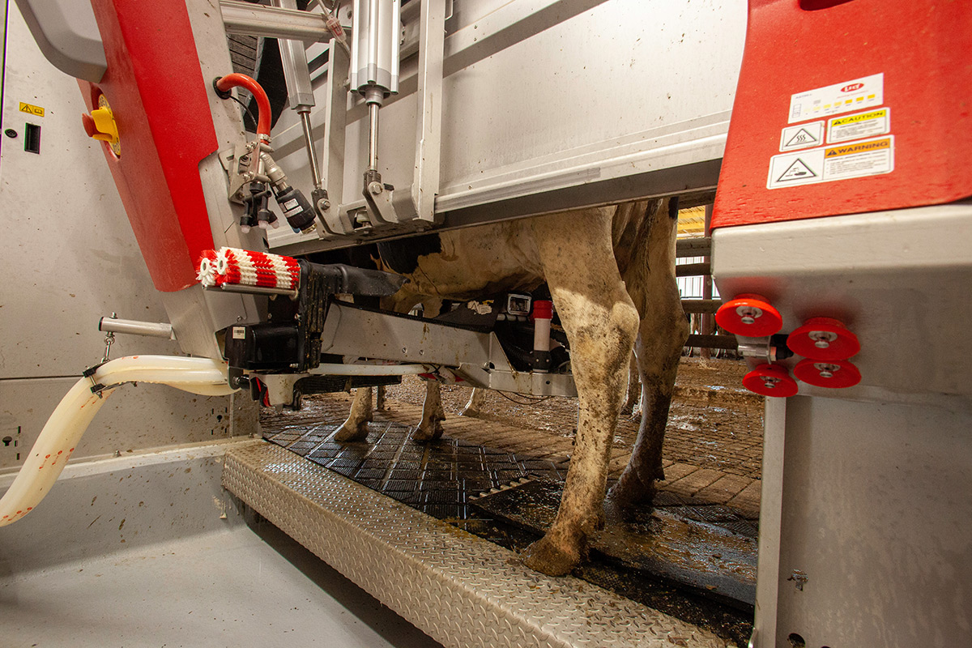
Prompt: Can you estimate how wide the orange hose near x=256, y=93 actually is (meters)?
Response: I'd say 0.027 meters.

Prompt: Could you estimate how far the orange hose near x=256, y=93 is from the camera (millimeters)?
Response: 1252 millimeters or so.

